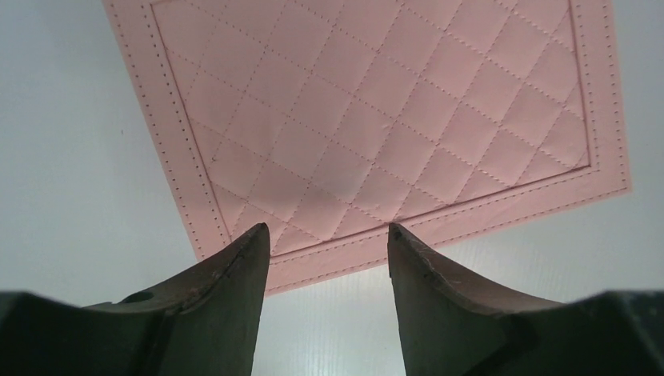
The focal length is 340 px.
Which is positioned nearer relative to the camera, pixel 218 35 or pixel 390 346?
pixel 218 35

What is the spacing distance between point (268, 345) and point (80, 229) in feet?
0.618

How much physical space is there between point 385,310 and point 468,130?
0.178 metres

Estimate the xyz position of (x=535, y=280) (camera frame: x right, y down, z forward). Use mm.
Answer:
(185, 84, 310)

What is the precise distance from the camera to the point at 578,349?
0.039 meters

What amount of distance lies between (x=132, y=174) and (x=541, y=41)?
0.303m

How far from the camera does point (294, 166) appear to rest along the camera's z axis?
0.220 meters

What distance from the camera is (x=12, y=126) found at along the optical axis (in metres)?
0.260

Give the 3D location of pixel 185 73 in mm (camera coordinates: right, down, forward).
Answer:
(-89, -70, 208)

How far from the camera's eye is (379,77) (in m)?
0.210

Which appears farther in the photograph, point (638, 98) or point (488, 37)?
point (638, 98)

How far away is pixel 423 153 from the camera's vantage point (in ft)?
0.730

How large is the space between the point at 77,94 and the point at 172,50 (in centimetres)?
11.1

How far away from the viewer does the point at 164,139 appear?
0.216 meters

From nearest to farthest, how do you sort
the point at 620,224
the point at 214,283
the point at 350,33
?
the point at 214,283 < the point at 350,33 < the point at 620,224

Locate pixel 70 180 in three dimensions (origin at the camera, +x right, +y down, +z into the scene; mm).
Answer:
(-208, -6, 271)

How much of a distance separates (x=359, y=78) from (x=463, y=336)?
0.174 m

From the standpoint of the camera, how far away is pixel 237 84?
20.9cm

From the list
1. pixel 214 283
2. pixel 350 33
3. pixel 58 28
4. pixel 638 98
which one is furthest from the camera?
pixel 638 98

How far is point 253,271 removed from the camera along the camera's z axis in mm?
117

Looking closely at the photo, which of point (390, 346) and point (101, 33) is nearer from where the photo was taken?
point (101, 33)

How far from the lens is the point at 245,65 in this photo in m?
0.206

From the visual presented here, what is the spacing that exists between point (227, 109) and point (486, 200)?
178 millimetres
